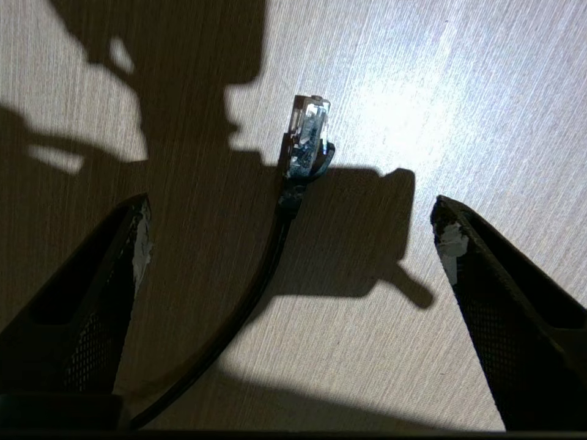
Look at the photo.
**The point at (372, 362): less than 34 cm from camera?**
Yes

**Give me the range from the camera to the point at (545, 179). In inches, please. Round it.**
6 in

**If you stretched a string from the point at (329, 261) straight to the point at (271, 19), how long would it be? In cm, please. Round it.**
10 cm

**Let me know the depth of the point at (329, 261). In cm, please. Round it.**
17 cm

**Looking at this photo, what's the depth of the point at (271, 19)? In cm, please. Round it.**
14 cm

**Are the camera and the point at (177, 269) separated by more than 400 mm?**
No

